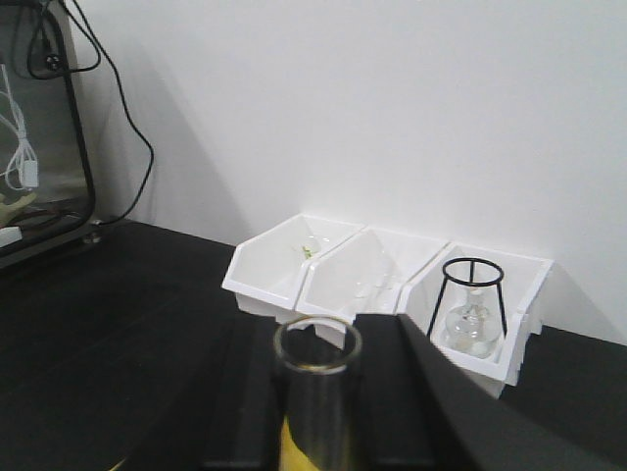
Relative to the camera, is the spot at x=525, y=375 farther off than the spot at x=100, y=196?
A) Yes
B) No
B) No

So how far away from us is the spot at x=134, y=182 in this picture?
A) 790 millimeters
B) 1256 millimeters
B) 1256 millimeters

Say which is nearer to the lens: the spot at x=544, y=385 or the spot at x=121, y=164.
A) the spot at x=121, y=164
B) the spot at x=544, y=385
B) the spot at x=544, y=385

distance camera the spot at x=363, y=317
A) 384 millimeters
B) 207 millimeters
C) 112 millimeters
D) 712 millimeters
C) 112 millimeters

Tell me the distance from the camera to the spot at x=228, y=36.
A) 936 millimeters
B) 485 millimeters
A) 936 millimeters

Report the point-to-point distance between the spot at x=121, y=164 and the spot at x=100, y=196.
A) 124 millimeters
B) 558 millimeters
C) 1181 millimeters
D) 263 millimeters
A) 124 millimeters

